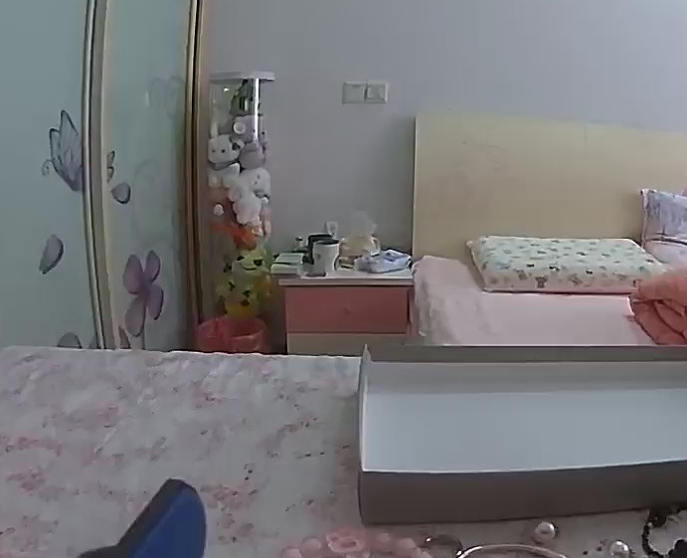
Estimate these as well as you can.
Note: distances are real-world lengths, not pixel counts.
The direct distance between the point at x=577, y=340 and the point at x=686, y=168 works out to 1.26 m.
Depth-wise, of the point at x=577, y=340 and the point at x=195, y=207, the nearer is the point at x=577, y=340.
In camera coordinates, the point at x=17, y=286 has a depth of 1.23 m.
The camera's distance to the point at x=686, y=168 comes out to 2.23 m.
